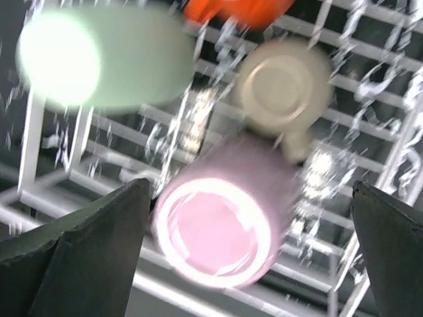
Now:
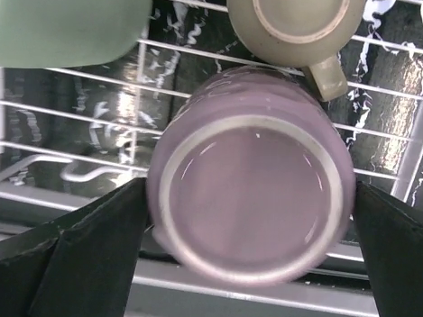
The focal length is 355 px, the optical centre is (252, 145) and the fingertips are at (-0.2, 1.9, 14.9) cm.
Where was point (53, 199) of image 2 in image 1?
[112, 186]
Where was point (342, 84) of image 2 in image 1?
[305, 150]
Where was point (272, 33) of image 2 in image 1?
[260, 110]
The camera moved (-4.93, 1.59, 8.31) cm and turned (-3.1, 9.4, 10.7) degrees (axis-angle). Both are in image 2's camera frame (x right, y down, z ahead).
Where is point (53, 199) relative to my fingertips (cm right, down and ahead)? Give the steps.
Same point in image 1: (112, 186)
Lens distortion: small
With the camera's turn undone = (112, 186) rotated by (3.1, -9.4, -10.7) degrees = (50, 202)
Shift in x = 50 − 53 = -3 px, too small to triangulate
Estimated depth ≈ 22.1 cm
Right of the camera = (x − centre x) × depth ÷ focal length = (53 − 252) × 22.1 ÷ 355 = -12.4 cm
Down from the camera = (y − centre y) × depth ÷ focal length = (199 − 145) × 22.1 ÷ 355 = 3.4 cm
From the fingertips = (right, down, depth) − fingertips = (-12.4, 3.4, 22.1) − (-0.2, 1.9, 14.9) = (-12.2, 1.5, 7.2) cm
Between the fingers? no
